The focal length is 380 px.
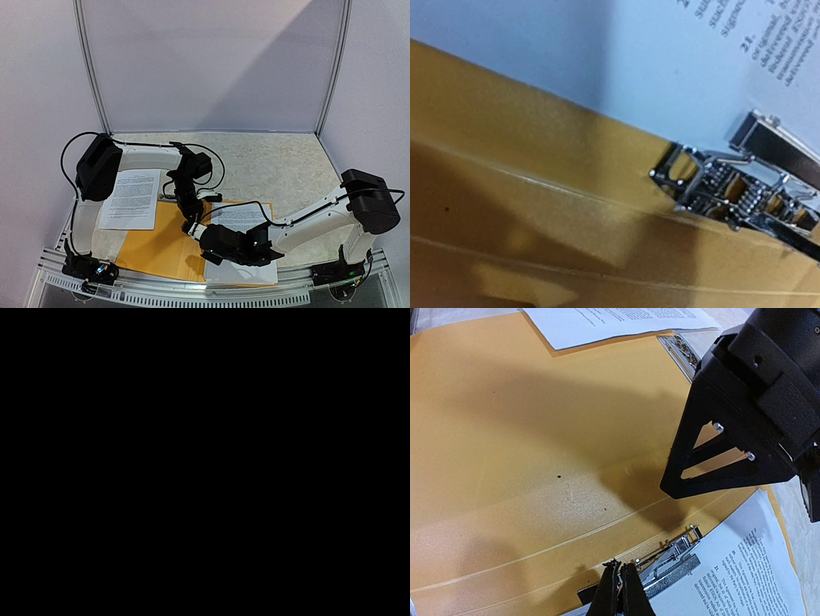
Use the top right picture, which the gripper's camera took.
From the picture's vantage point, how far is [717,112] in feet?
0.286

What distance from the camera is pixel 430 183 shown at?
65 mm

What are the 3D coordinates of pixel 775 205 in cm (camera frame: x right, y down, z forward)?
(5.0, 1.7, 11.2)

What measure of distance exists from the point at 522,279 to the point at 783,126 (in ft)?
0.264

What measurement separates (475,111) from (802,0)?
8.2 cm

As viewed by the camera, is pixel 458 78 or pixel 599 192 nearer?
pixel 458 78

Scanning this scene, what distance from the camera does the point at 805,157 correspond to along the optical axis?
10.8 cm

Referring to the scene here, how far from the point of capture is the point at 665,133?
84 mm

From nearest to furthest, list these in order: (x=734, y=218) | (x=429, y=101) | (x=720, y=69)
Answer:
1. (x=429, y=101)
2. (x=720, y=69)
3. (x=734, y=218)

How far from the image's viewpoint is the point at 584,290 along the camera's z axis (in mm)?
98

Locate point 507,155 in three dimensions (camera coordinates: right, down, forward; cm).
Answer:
(-2.0, 0.0, 7.0)

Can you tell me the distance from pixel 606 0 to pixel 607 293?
0.077 meters

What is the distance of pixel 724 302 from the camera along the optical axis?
0.457 feet

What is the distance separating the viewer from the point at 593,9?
63mm

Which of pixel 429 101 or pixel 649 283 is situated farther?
pixel 649 283

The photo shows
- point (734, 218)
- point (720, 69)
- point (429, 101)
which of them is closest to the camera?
point (429, 101)

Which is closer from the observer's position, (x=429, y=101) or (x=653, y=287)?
(x=429, y=101)

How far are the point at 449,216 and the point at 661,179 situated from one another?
48 mm

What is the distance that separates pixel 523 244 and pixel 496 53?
0.140 feet

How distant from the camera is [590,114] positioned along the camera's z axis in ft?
0.242

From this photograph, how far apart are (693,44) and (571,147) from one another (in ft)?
0.108

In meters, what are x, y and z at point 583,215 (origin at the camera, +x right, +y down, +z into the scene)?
(-0.007, 0.014, 0.085)

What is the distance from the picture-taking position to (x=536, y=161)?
0.074 metres
